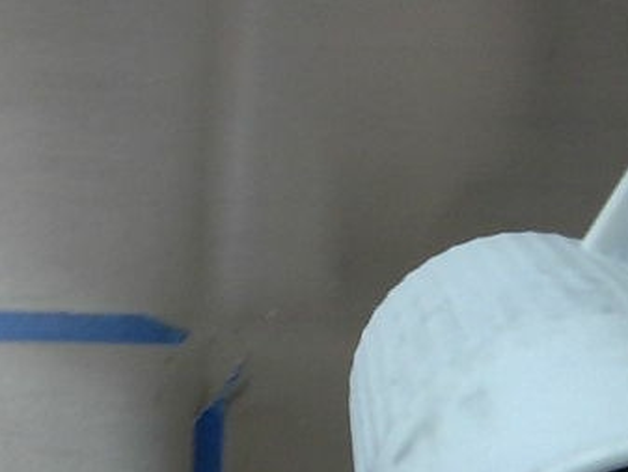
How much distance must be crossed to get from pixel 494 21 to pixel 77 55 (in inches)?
5.18

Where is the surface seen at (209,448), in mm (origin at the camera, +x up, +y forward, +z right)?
(-73, 296, -36)

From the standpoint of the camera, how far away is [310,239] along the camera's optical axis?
0.286 metres

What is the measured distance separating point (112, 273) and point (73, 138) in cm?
4.5

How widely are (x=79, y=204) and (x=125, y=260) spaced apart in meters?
0.023

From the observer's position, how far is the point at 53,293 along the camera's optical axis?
28.6 centimetres

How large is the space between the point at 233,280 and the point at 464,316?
136 millimetres

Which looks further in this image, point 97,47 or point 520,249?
point 97,47

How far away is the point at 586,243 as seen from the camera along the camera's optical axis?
21.0 centimetres

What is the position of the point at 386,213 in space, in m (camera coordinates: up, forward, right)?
(0.007, 0.286, 0.024)

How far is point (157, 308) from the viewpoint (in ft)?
0.944

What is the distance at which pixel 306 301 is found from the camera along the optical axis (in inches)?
11.39

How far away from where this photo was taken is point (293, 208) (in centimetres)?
28.4

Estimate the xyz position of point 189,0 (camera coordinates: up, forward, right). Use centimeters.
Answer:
(7.3, 27.2, -3.9)

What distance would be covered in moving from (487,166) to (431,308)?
0.407 ft

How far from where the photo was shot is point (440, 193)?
0.936 ft

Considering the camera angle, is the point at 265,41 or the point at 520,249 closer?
the point at 520,249

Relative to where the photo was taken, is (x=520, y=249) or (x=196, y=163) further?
(x=196, y=163)

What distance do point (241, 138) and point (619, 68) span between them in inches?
4.84

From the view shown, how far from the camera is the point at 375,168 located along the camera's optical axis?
283 millimetres

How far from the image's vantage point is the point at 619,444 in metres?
0.124
